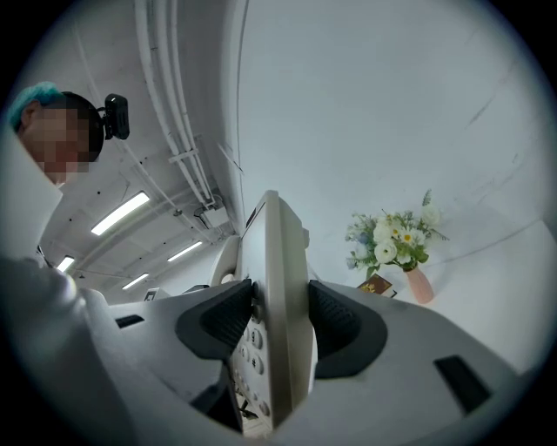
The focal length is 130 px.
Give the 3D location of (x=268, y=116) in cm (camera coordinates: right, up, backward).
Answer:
(-5.1, 54.9, -60.1)

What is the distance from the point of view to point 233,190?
7.182ft

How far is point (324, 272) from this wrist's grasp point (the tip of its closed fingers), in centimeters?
101.1

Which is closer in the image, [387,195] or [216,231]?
[387,195]

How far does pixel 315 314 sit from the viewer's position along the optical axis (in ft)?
0.263

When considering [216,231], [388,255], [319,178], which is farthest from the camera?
[216,231]

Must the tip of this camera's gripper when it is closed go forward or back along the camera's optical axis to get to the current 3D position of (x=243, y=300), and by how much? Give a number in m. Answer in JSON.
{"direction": "back", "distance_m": 0.019}

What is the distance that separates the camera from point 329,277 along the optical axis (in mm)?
941

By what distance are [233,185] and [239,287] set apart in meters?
2.138

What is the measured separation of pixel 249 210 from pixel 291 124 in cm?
159.6

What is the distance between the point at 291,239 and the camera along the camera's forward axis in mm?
104

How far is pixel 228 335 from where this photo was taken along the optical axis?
6.4 centimetres

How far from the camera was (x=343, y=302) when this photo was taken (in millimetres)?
59

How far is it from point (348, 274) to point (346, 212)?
44.7cm

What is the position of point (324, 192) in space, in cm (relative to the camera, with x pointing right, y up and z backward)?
(21.5, 11.8, -58.6)

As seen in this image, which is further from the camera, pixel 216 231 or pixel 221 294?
pixel 216 231

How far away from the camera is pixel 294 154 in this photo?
2.019 feet

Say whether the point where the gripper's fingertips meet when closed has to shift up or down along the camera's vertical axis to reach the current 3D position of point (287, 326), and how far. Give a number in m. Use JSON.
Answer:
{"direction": "down", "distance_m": 0.021}

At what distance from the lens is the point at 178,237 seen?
3.890 m

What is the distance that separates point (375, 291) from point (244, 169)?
1.405m

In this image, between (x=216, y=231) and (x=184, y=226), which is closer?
(x=184, y=226)

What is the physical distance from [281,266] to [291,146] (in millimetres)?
641

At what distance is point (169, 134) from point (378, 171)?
1.804m

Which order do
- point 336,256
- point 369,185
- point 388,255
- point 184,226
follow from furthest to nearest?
1. point 184,226
2. point 336,256
3. point 369,185
4. point 388,255

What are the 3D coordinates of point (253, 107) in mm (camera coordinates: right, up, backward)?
(-148, 677, -655)

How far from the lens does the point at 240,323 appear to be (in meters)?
0.079

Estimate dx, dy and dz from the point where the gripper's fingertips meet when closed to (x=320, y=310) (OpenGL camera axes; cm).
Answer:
(3.6, -0.9, 3.1)
